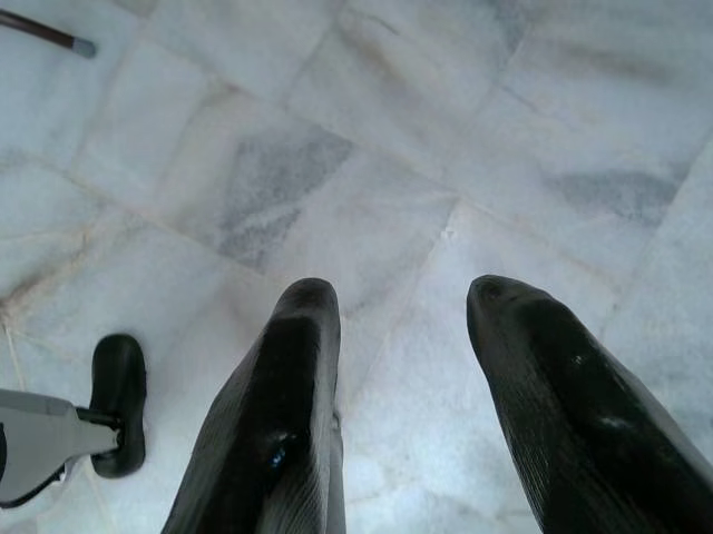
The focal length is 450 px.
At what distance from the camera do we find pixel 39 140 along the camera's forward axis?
701mm

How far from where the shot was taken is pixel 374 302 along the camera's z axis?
65.7 centimetres

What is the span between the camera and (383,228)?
671 millimetres

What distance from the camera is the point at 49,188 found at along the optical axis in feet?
2.247

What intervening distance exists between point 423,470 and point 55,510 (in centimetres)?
51.1

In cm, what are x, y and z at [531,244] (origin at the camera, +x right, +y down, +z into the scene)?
(25.0, -2.8, 66.1)

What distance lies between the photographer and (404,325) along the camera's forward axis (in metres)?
0.650

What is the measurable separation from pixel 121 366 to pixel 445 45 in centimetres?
67.3

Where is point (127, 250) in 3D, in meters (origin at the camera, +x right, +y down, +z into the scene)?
(-0.347, -0.019, 0.667)

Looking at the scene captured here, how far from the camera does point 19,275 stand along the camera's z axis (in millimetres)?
664

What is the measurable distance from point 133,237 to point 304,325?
0.687 meters

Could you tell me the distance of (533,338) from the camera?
6.9 centimetres

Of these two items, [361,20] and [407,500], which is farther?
[361,20]

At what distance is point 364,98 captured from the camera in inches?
27.63

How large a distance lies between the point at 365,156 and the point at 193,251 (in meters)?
0.296

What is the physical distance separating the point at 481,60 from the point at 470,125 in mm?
110

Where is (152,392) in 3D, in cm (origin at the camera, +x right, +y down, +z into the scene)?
(-29.7, 18.3, 63.8)

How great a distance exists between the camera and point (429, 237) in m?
0.667

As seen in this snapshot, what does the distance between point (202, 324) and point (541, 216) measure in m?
0.522
